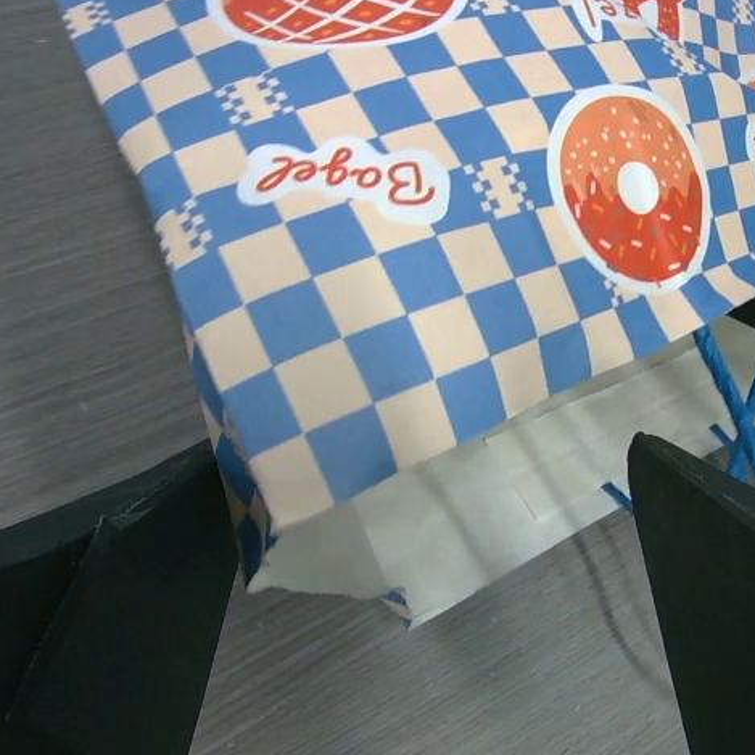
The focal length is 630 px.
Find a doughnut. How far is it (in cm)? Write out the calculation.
Pixel: (633, 184)
Edge pixels: (611, 87), (648, 291)
Size in pixels = sqrt((648 - 611)^2 + (291 - 87)^2) = 207 px
Real size ≈ 4.9 cm
Distance from the camera = focal length * real size / size in pixels = 630 * 4.9 / 207 = 14.9 cm
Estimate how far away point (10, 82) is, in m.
0.334
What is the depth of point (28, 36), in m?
0.347
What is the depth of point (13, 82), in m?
0.334
